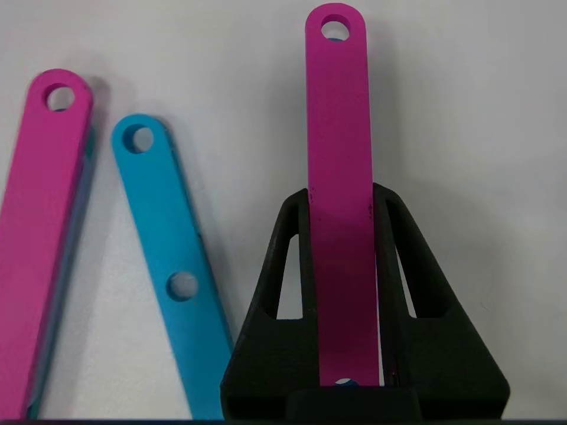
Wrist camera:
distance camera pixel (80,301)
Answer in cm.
It's about 13.5 cm away.
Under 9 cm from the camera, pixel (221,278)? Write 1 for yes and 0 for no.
0
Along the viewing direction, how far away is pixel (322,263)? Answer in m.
0.117 m, roughly.
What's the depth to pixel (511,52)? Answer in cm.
About 13.8 cm from the camera.
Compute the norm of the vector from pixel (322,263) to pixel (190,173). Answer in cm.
I get 5.7 cm.
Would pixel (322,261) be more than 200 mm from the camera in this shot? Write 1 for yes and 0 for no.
0
